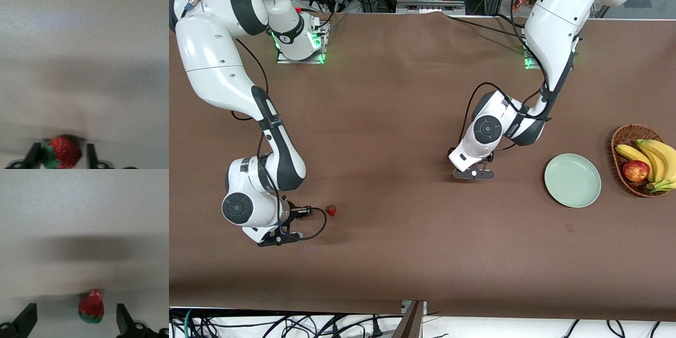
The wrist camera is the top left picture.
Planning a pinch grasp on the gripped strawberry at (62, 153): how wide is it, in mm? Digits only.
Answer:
32
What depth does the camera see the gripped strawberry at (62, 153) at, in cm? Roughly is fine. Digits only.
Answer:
14
